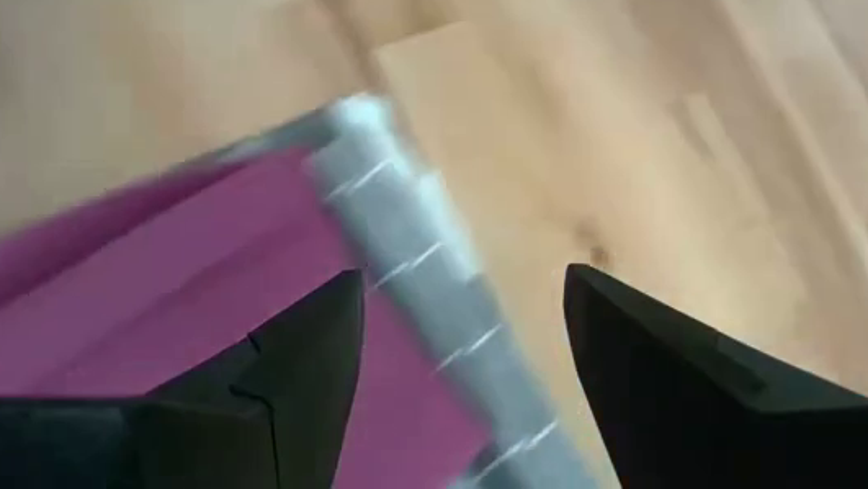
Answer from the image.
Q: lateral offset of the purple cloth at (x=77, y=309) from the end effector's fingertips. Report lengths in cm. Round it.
left by 11cm
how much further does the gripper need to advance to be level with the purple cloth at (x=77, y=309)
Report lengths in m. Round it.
0.04m
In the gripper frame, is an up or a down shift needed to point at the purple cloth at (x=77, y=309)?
down
